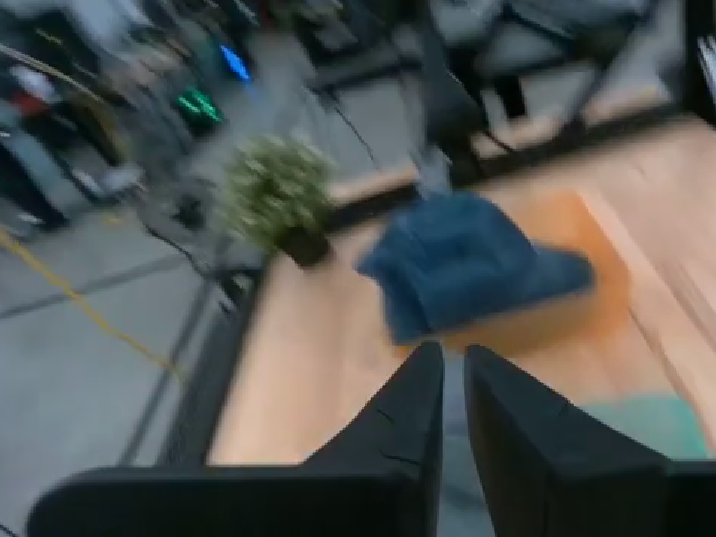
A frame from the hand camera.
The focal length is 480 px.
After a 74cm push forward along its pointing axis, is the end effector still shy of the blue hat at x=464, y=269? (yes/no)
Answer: no
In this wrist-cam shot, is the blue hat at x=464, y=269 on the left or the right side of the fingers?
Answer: right
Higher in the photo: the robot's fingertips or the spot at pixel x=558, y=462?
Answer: the robot's fingertips
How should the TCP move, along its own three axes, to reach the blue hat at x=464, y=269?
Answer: right: 5.0cm, down: 10.0cm and forward: 34.4cm
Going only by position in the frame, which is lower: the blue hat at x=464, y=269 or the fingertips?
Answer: the fingertips
